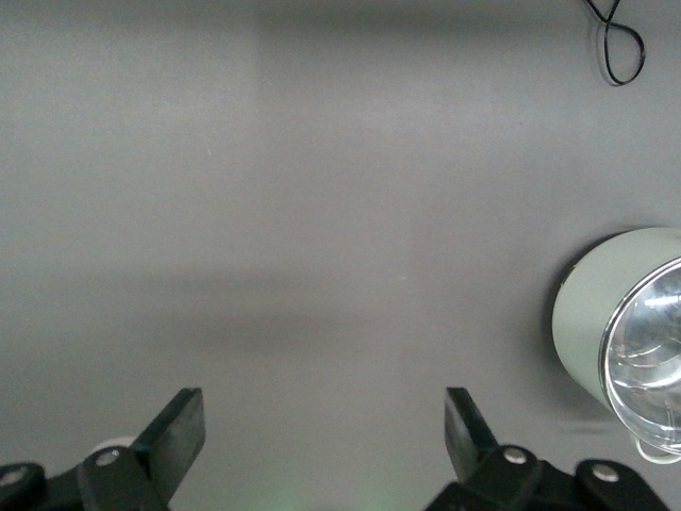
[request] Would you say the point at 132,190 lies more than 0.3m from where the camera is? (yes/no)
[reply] Yes
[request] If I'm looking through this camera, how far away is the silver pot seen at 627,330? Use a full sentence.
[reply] The distance between the lens and the silver pot seen at 627,330 is 0.549m.
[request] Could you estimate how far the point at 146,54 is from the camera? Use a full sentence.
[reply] The image puts the point at 146,54 at a depth of 0.511m.
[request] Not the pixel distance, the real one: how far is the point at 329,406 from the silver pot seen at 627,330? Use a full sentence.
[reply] The 3D distance between the point at 329,406 and the silver pot seen at 627,330 comes to 0.427m.
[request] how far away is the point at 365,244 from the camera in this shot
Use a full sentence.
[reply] Judging by eye, the point at 365,244 is 0.560m from the camera.
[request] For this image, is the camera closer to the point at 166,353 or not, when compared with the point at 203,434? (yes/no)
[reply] No
